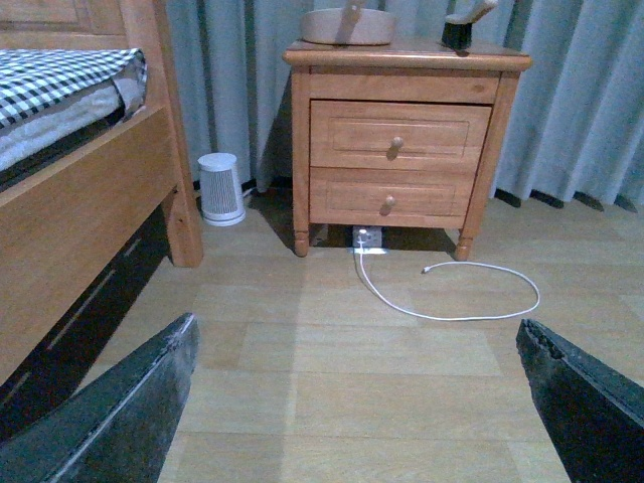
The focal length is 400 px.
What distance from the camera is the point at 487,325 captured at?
0.853 meters

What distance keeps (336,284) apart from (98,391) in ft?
2.966

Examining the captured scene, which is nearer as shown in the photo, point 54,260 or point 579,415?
point 579,415

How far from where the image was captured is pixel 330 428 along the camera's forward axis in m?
0.645

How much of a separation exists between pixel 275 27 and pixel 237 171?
43.2 centimetres

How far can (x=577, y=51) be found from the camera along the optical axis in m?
1.076

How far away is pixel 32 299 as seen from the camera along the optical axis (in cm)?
44.8

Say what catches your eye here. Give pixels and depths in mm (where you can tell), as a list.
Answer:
- small white ribbed appliance (219, 187): 1125 mm
- wooden bed (70, 192): 508 mm
- dustpan (458, 36): 839 mm
- white cable (463, 319)

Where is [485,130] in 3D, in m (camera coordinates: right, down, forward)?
(0.358, -0.254, 0.871)

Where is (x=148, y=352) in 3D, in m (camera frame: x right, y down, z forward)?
(-0.036, 0.022, 0.082)

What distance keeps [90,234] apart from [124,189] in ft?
0.369

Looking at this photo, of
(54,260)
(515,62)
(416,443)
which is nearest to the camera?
(54,260)

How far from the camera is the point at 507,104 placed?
2.744 feet

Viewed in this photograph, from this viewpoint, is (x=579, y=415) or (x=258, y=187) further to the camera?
(x=258, y=187)

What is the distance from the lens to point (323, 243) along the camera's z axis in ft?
3.707

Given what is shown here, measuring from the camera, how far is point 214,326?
84.2cm

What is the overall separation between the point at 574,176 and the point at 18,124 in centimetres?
138.1

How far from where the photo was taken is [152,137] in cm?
72.7
